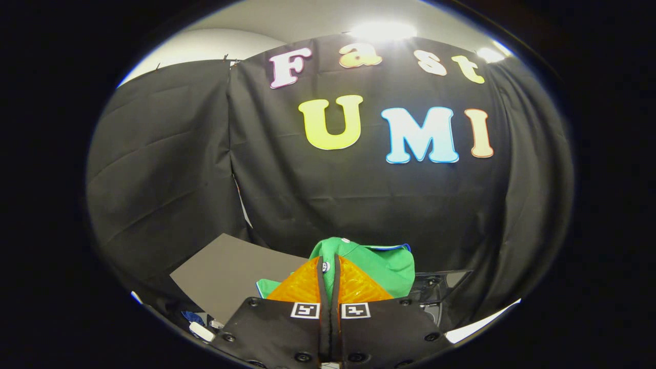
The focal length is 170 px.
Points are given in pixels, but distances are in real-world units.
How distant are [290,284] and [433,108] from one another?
0.88 meters

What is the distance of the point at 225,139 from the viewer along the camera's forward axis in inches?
31.95

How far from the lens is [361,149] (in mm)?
777

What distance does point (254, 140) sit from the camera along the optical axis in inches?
33.20

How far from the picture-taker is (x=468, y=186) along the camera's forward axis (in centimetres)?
67.2

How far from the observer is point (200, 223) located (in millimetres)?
727

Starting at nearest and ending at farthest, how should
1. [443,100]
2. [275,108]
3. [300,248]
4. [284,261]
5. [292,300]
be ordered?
[292,300] → [284,261] → [443,100] → [275,108] → [300,248]

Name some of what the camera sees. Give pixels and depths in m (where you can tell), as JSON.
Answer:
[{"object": "grey board", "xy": [233, 273], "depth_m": 0.326}, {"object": "green garment", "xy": [382, 264]}]

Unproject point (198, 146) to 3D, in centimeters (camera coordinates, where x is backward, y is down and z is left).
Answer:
(-67.8, -29.2, 75.0)

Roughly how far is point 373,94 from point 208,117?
3.026ft

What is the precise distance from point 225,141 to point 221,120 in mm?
157

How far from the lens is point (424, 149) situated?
0.68 metres

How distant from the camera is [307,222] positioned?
3.214 feet

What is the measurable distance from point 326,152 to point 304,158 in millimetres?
123

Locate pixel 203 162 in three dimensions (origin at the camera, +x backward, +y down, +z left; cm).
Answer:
(-72.4, -18.8, 72.6)

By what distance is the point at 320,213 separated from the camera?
3.071 feet

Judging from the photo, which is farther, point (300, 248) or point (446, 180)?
point (300, 248)

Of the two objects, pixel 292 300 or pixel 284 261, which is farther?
pixel 284 261
